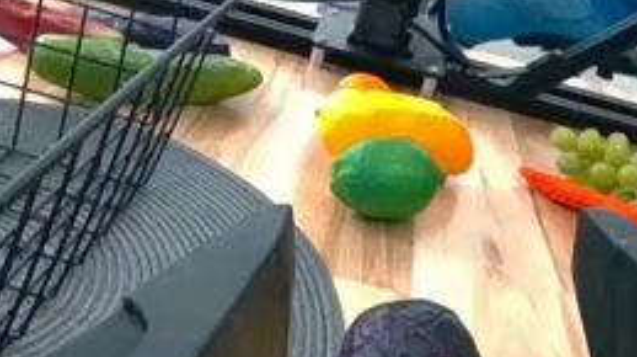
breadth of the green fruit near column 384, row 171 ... 4.8 centimetres.
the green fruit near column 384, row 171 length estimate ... 6.8 centimetres.
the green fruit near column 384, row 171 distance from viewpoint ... 48.2 centimetres.
